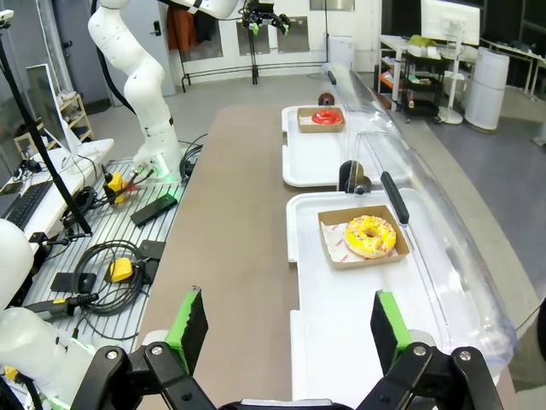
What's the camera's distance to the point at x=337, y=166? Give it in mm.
approx. 759 mm
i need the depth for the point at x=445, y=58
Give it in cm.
approx. 253.8 cm
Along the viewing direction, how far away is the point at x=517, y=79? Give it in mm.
approx. 3947 mm
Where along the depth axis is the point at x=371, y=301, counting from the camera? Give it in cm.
approx. 46.7 cm
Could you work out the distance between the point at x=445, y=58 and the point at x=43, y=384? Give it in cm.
approx. 358.8 cm
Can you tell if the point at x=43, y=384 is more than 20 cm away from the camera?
yep
